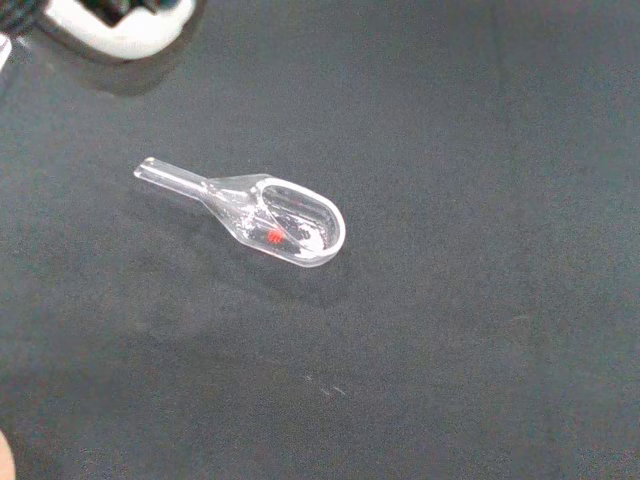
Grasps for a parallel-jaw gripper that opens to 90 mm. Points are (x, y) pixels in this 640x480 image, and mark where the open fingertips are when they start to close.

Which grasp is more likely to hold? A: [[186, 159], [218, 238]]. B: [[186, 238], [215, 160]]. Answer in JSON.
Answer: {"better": "B", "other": "slips"}

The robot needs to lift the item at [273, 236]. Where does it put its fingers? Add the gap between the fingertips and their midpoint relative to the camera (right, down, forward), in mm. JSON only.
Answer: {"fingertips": [[225, 253], [253, 171]], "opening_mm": 54, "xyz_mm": [-41, -15, 305]}

